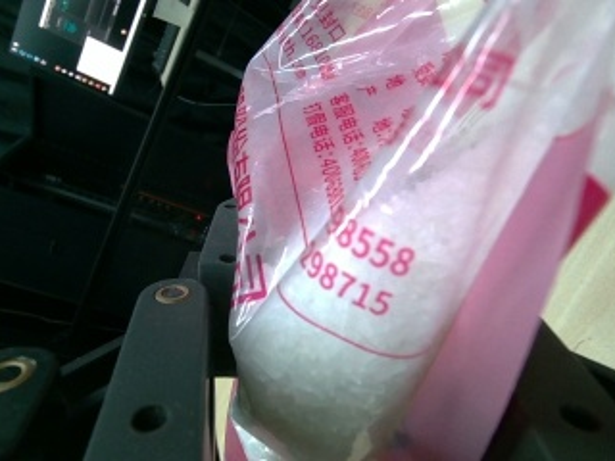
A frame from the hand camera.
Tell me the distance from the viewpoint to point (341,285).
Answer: around 0.06 meters
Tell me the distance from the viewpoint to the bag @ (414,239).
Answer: around 0.06 meters
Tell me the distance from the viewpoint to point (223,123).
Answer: around 1.92 meters
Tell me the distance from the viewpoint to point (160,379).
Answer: around 0.06 meters
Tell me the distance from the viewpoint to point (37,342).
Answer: around 1.27 meters
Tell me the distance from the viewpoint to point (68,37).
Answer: around 1.45 meters
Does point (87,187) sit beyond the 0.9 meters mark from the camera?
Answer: yes
